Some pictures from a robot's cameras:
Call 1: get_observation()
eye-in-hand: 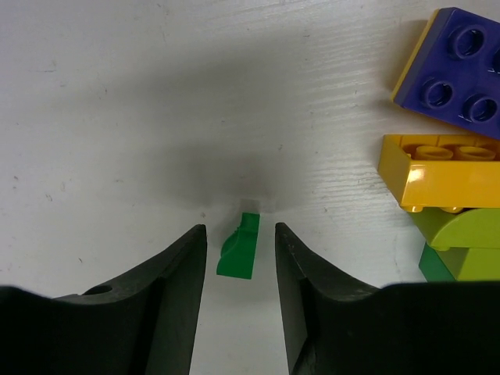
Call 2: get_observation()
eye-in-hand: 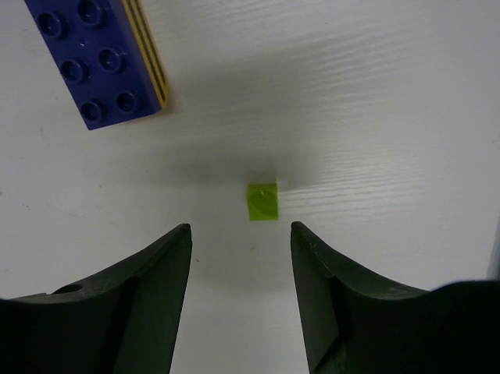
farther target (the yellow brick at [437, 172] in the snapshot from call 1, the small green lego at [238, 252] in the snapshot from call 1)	The small green lego.
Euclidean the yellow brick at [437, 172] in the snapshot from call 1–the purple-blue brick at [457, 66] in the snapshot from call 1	0.036 m.
